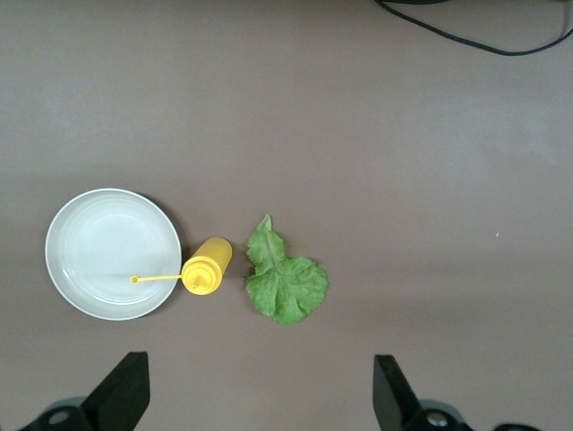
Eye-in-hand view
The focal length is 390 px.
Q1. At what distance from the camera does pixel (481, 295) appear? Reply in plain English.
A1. It's about 612 millimeters away.

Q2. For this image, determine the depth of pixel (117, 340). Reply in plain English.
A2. Approximately 605 millimeters.

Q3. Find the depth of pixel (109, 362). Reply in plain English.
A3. Somewhere near 608 millimeters.

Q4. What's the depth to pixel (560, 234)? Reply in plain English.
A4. That's 603 millimeters.

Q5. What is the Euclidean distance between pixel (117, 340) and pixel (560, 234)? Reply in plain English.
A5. Just about 727 millimeters.

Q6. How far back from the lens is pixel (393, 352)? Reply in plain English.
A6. Estimated at 619 millimeters.

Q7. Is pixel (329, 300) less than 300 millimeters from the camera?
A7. No.

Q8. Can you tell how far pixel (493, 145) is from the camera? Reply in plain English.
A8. Around 585 millimeters.

